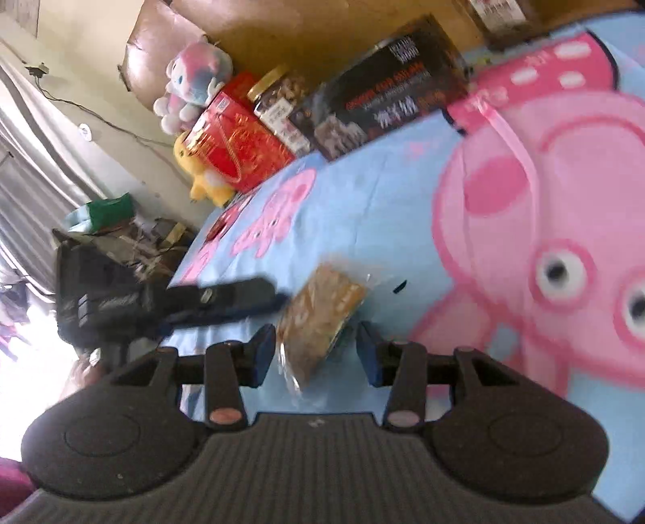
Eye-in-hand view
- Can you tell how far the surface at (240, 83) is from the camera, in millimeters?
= 471
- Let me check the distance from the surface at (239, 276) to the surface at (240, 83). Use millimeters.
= 365
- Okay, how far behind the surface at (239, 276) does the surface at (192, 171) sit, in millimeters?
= 328
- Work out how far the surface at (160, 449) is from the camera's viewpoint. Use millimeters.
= 42
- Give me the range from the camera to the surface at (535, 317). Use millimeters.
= 94
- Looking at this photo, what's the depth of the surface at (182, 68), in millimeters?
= 456
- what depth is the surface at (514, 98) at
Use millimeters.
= 170
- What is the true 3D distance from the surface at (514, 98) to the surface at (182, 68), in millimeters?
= 556
